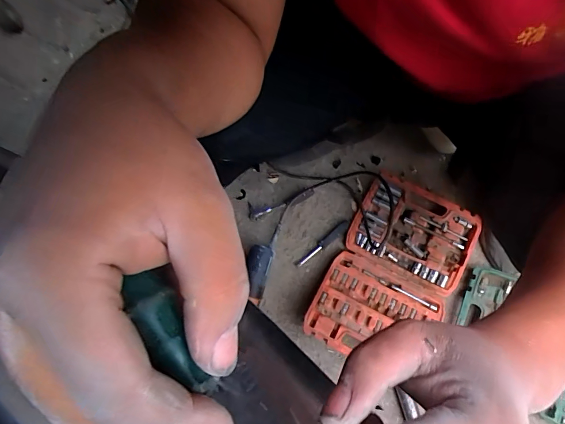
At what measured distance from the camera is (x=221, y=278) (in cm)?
14.0

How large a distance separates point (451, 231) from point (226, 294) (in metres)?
0.757

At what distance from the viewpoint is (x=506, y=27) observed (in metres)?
0.249

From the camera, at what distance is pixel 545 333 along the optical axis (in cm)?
21.3

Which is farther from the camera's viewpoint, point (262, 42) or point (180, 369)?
point (262, 42)

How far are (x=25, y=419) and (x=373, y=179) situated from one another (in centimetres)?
77.9

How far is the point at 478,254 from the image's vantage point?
795 millimetres

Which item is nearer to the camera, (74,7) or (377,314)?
(377,314)

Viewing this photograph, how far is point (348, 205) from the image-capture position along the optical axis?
85.4 cm

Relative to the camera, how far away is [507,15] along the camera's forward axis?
0.240m

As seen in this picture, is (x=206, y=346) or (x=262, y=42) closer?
(x=206, y=346)

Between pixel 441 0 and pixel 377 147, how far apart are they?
637 millimetres

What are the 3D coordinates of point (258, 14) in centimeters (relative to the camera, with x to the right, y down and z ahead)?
(-2.0, -16.8, 33.5)

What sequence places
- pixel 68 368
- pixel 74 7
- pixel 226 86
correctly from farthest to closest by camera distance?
pixel 74 7, pixel 226 86, pixel 68 368

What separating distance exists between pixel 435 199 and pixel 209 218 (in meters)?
0.749

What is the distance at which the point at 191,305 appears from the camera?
138 mm

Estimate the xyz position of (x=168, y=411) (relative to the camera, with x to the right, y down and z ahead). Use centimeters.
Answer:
(-3.6, 6.3, 12.2)

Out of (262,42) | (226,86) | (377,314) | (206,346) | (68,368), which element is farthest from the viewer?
(377,314)

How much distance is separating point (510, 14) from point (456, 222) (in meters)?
0.620

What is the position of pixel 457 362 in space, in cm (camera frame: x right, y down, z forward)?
(8.4, 7.2, 17.5)

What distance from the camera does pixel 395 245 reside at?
2.640ft

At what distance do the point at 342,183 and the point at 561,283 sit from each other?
62.6 cm

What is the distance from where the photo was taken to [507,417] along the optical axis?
14.7 cm
